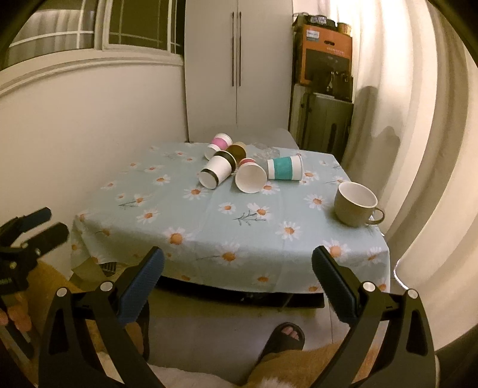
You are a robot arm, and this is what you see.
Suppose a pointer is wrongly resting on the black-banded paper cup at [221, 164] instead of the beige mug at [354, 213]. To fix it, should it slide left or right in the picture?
right

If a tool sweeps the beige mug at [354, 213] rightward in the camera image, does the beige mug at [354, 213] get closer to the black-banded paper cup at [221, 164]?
no

